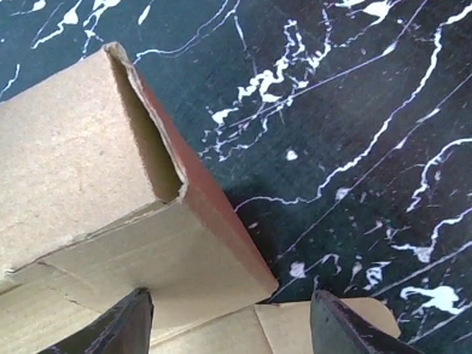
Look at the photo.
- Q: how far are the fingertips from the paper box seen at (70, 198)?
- 6.1 centimeters
